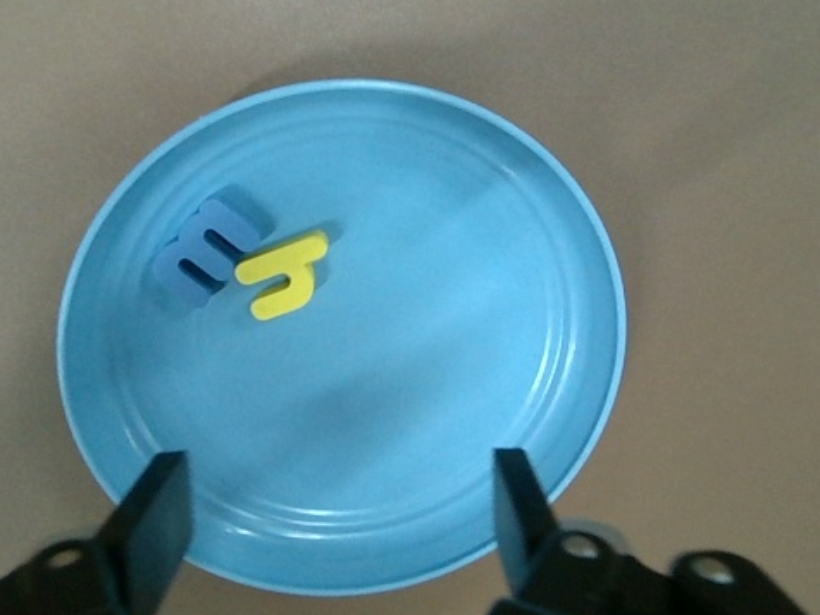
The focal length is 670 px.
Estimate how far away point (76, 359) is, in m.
0.22
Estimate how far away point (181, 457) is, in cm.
14.9
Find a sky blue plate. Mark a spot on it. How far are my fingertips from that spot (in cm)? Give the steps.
Where the fingertips would meet: at (342, 471), depth: about 16.4 cm
Sky blue plate: at (460, 333), depth: about 25.2 cm
Ahead = object depth - fingertip depth = 25.2 - 16.4 = 8.8 cm
Right of the fingertips: about 3.9 cm
Down from the fingertips: about -2.0 cm
Total distance = sqrt(ahead^2 + right^2 + down^2) = sqrt(8.8^2 + 3.9^2 + (-2.0)^2) = 9.8 cm
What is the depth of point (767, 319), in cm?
27.2
